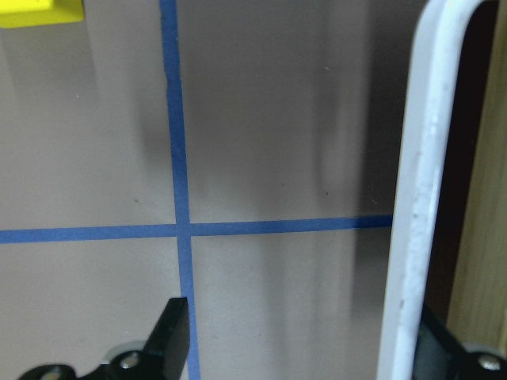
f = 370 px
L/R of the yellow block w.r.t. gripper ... Left.
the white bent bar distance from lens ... 12.1 centimetres.
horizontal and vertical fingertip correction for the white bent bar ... 5.0 centimetres to the right, 10.0 centimetres up.
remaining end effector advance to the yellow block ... 4.5 centimetres.
